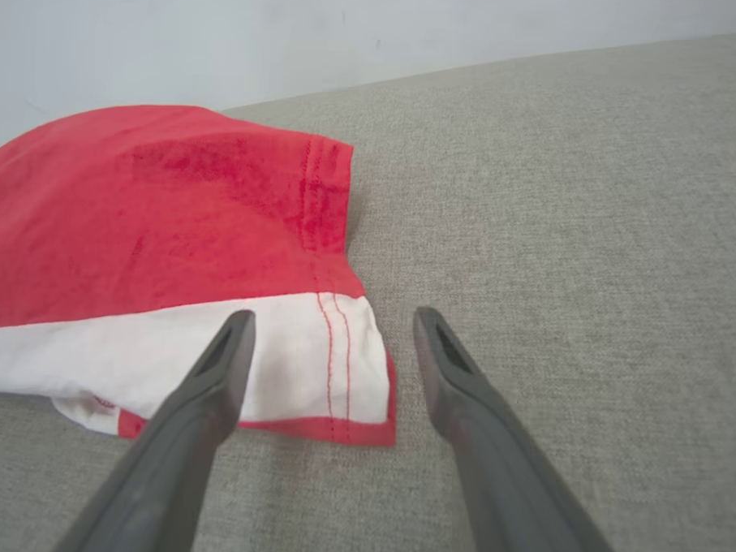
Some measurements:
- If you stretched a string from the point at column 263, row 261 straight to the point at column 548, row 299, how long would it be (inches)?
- 4.0 inches.
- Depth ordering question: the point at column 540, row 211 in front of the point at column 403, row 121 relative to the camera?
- Yes.
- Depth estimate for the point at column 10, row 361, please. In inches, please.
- 5.4 inches.
